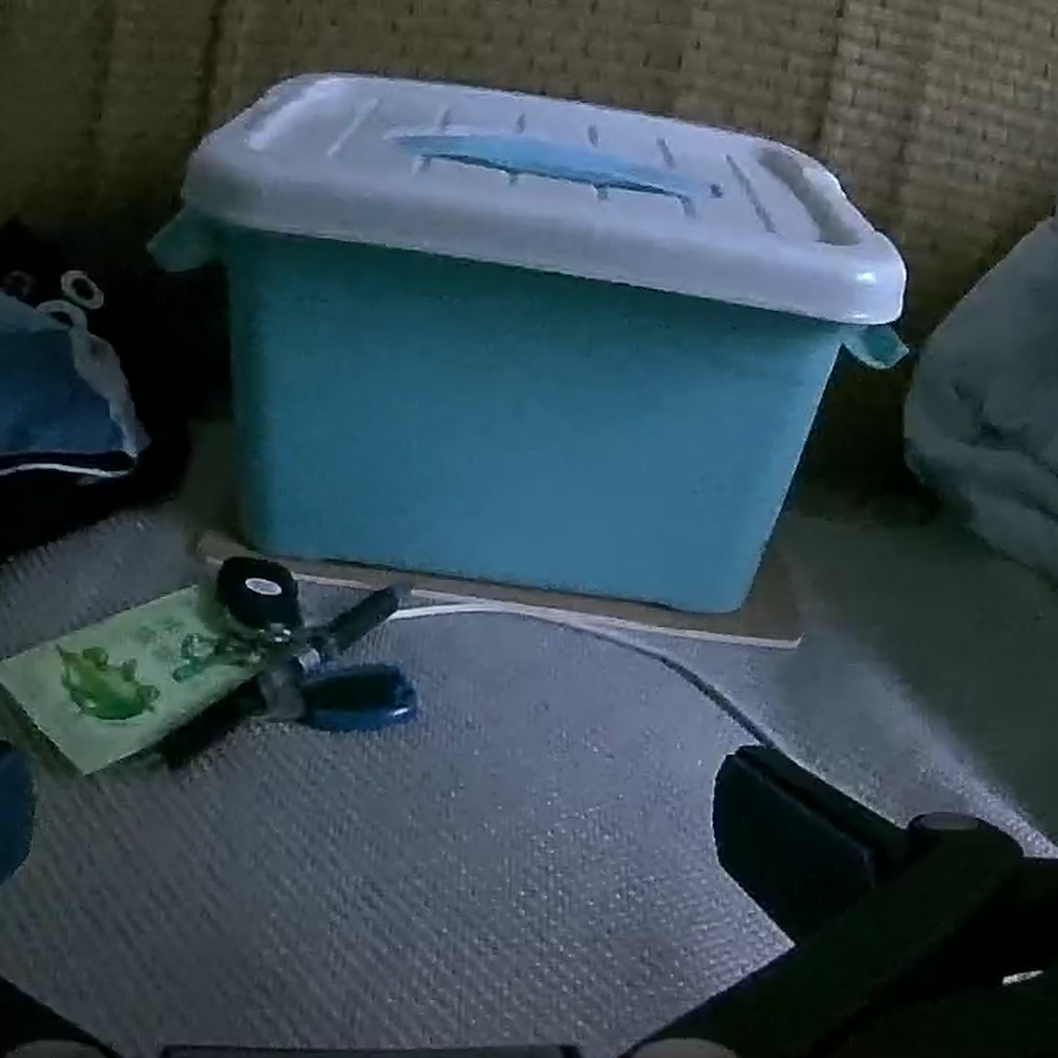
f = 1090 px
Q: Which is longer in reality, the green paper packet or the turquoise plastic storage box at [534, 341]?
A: turquoise plastic storage box
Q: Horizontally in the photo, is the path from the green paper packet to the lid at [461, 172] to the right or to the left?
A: right
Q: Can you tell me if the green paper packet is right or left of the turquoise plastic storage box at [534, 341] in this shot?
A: left
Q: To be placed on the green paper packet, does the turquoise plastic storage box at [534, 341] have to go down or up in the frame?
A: down
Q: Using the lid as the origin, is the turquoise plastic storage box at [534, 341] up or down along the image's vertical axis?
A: down
